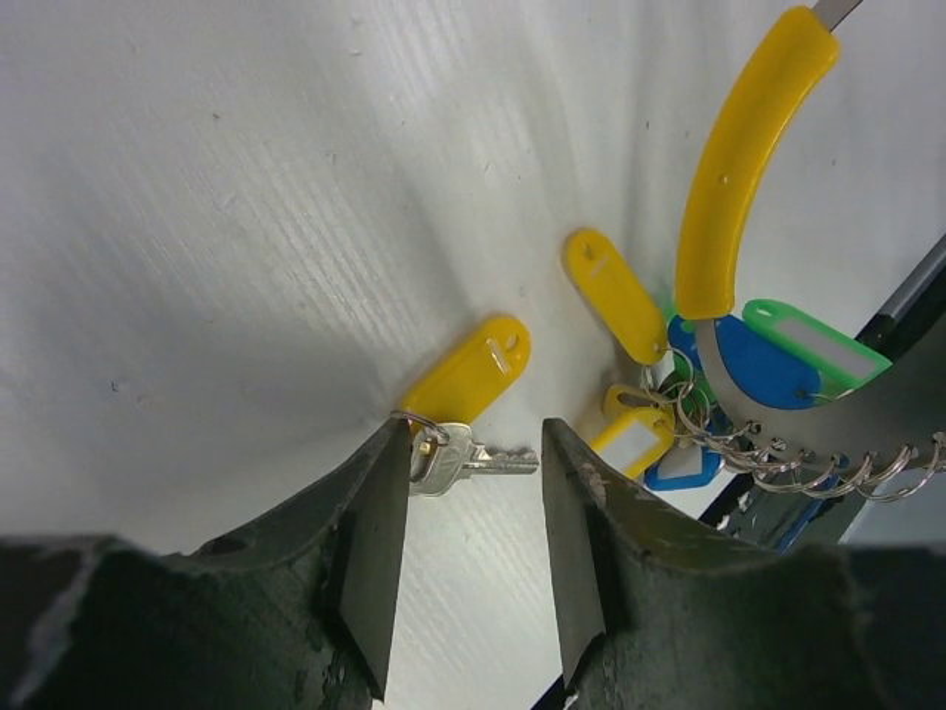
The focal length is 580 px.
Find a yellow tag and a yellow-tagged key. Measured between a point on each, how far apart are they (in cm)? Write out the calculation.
Yellow tag: at (636, 440), depth: about 18.8 cm
Yellow-tagged key: at (599, 272), depth: about 17.7 cm
Offset in the image plane: about 5.5 cm
Depth offset = 18.8 - 17.7 = 1.1 cm
Straight-line distance = sqrt(offset in the image plane^2 + depth offset^2) = sqrt(5.5^2 + 1.1^2) = 5.6 cm
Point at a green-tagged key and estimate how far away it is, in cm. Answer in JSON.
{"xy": [846, 361], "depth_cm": 15.6}
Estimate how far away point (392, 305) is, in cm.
14.5
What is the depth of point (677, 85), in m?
0.187
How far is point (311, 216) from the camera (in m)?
0.128
